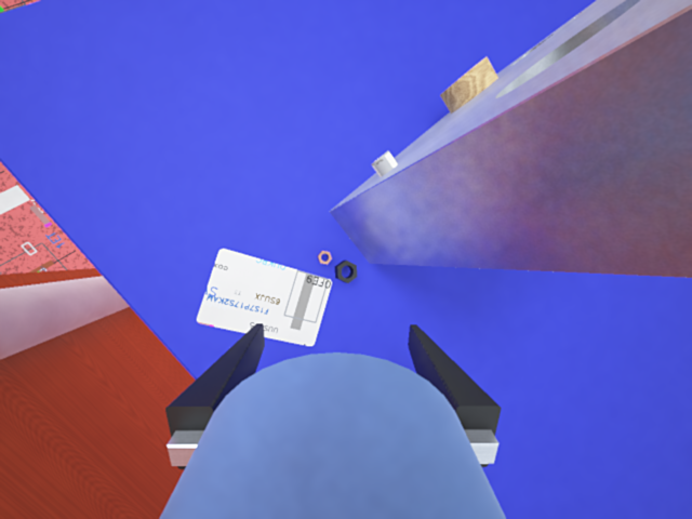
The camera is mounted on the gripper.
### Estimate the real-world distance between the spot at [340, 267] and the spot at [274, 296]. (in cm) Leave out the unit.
5

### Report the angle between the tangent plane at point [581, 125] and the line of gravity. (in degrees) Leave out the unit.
0

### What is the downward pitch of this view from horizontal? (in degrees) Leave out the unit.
71

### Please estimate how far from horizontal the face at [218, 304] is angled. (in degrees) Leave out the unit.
0

